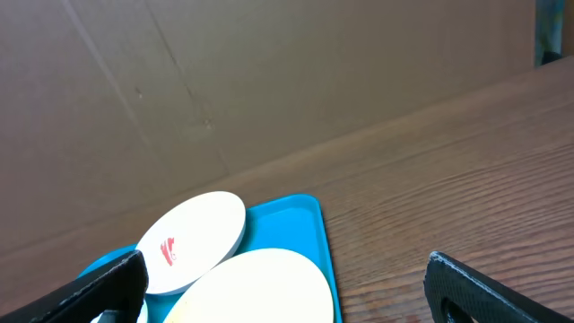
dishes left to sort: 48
Would you need to slide right to line up with the white plate at (194,238)? Write 1 for yes and 0 for no.
0
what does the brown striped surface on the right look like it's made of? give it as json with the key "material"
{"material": "wood"}
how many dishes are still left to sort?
there are 48 dishes left to sort.
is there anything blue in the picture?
yes, there is
pointing at the spot at (260,292): required horizontal and vertical move
0.03 m to the left / 0.20 m down
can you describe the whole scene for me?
a blue tray or bin holding pale, rounded dishes sits on a brown wood-grain surface, with a plain brownish panel behind it. one of the dishes has a small red mark on it. two dark gripper fingers reach in from the bottom corners.
